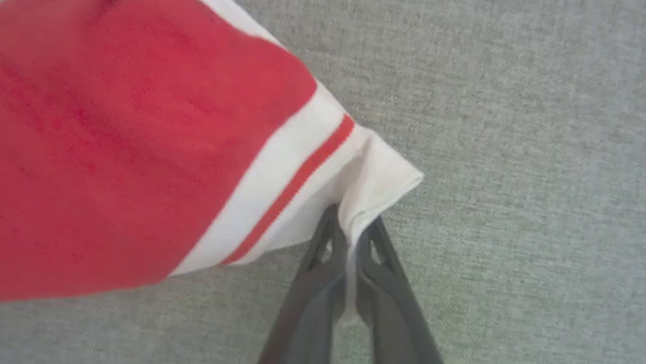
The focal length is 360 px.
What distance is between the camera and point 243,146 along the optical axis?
0.09m

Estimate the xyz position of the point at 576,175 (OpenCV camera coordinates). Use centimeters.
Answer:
(7.6, -0.2, 10.5)

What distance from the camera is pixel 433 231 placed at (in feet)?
0.34

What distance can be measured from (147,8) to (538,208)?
11.9 centimetres

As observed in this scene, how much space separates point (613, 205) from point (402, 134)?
0.07m

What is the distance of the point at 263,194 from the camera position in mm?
95

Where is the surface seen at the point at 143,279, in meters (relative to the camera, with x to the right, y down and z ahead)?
(-0.047, 0.026, 0.098)

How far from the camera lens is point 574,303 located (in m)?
0.11

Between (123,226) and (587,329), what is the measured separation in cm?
13.9

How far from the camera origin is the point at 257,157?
0.09 meters

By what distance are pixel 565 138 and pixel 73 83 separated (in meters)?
0.13

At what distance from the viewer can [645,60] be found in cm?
10.3

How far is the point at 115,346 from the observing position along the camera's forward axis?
106 mm

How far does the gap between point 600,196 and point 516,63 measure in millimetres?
48

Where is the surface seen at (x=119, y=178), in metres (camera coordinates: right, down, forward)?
(-0.050, -0.001, 0.092)

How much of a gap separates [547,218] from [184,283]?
0.11 metres

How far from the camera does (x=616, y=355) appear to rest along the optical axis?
0.11m

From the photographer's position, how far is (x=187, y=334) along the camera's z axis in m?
0.11
